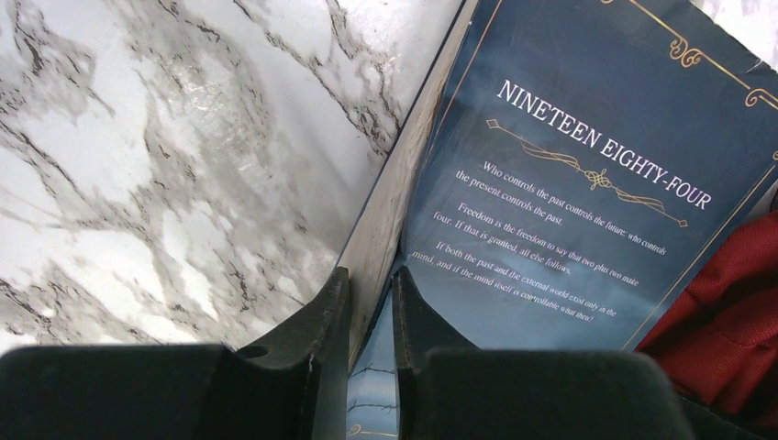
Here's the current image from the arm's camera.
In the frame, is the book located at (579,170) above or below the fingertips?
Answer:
above
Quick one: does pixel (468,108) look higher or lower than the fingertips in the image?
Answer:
higher
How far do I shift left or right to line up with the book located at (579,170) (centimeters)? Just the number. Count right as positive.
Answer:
7.5
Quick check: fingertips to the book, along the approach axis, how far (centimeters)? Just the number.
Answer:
2.5
